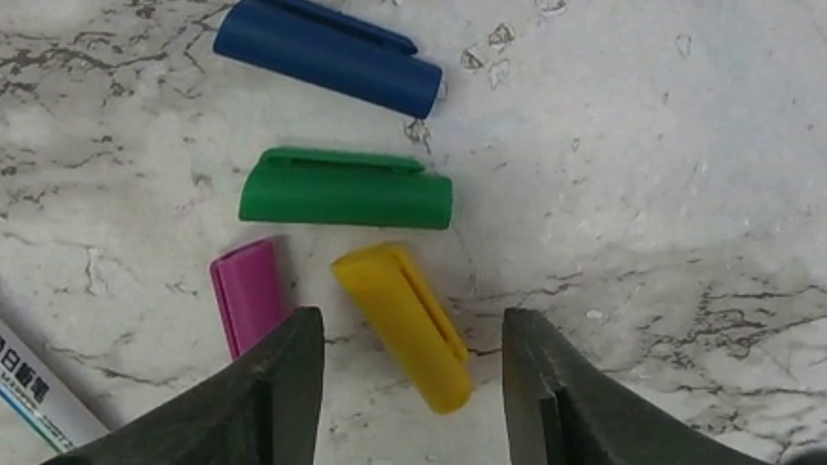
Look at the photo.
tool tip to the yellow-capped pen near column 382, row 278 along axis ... 0.009 metres.
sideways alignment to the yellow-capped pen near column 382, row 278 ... Left: 0.006 metres.
